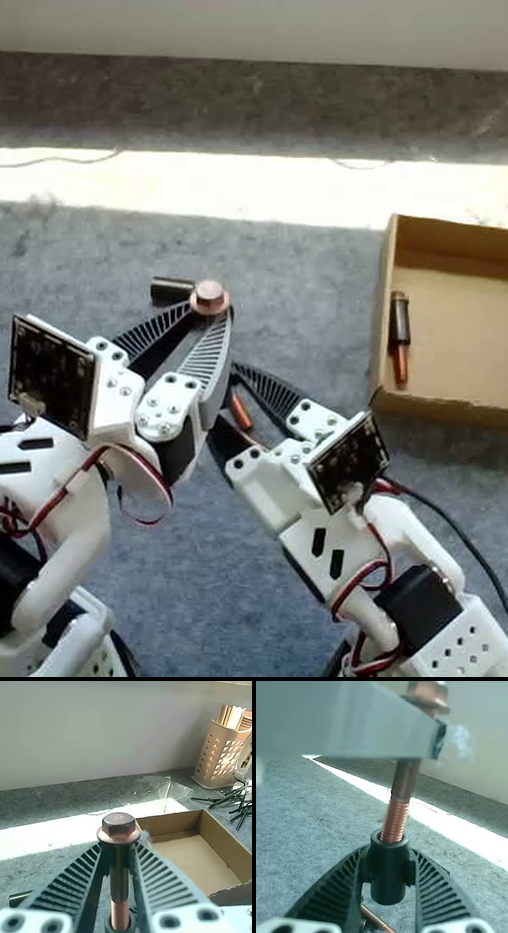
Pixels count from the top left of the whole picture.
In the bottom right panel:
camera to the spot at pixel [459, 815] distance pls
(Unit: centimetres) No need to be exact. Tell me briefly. Roughly 42 centimetres from the viewpoint.
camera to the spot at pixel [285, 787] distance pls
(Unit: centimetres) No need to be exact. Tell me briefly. Roughly 49 centimetres from the viewpoint.
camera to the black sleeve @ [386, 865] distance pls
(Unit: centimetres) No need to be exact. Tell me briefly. Roughly 11 centimetres from the viewpoint.
